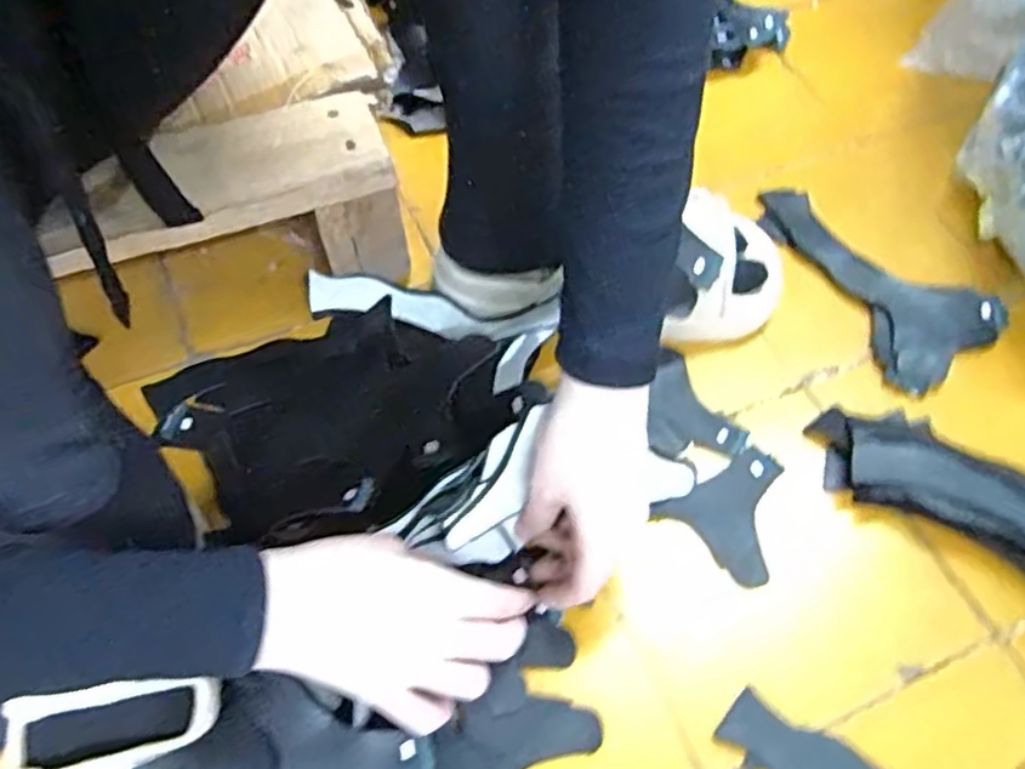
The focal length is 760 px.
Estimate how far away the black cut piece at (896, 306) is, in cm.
58.6
